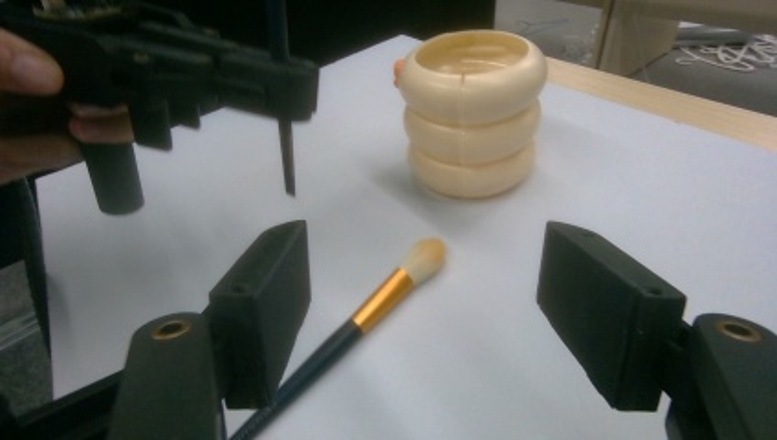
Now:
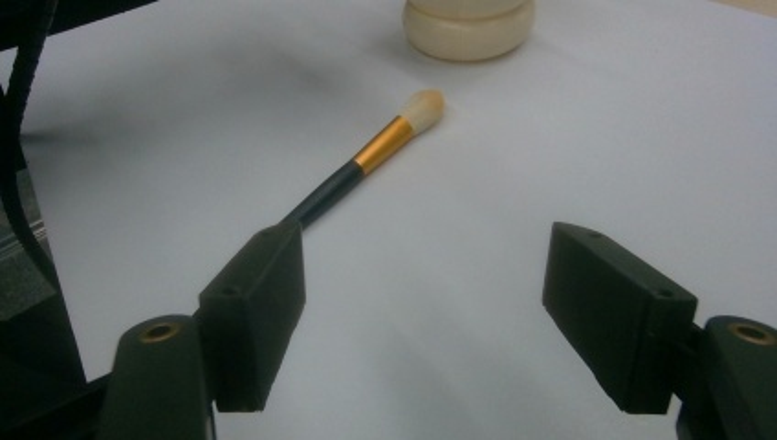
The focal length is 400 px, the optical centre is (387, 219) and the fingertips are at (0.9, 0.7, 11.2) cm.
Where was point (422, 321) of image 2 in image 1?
out of view
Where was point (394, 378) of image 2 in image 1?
out of view
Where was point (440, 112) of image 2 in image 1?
[442, 260]
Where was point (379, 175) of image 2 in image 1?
[378, 333]
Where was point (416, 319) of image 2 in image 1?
out of view
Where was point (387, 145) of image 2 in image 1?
[386, 301]
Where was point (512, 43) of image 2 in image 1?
[515, 180]
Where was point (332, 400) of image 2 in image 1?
out of view
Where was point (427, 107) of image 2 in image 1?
[428, 256]
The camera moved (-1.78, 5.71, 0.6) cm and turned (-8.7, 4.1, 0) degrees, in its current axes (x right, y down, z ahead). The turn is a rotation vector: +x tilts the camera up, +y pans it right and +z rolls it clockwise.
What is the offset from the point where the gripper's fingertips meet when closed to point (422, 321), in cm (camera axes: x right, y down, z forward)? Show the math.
Same point in image 1: out of view, so can't triangulate
Estimated depth ≈ 17.8 cm
Right of the camera = (x − centre x) × depth / focal length = (422 − 387) × 17.8 / 400 = 1.6 cm
Down from the camera = (y − centre y) × depth / focal length = (321 − 219) × 17.8 / 400 = 4.5 cm
Offset = (right, down, depth) − fingertips = (1.6, 4.5, 17.8) − (0.9, 0.7, 11.2) = (0.7, 3.8, 6.6) cm
Between the fingers? no
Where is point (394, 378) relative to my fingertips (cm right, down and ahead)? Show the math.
Same point in image 1: out of view, so can't triangulate
Estimated depth ≈ 16.4 cm
Right of the camera = (x − centre x) × depth / focal length = (394 − 387) × 16.4 / 400 = 0.3 cm
Down from the camera = (y − centre y) × depth / focal length = (378 − 219) × 16.4 / 400 = 6.5 cm
Offset = (right, down, depth) − fingertips = (0.3, 6.5, 16.4) − (0.9, 0.7, 11.2) = (-0.6, 5.8, 5.2) cm
Between the fingers? no
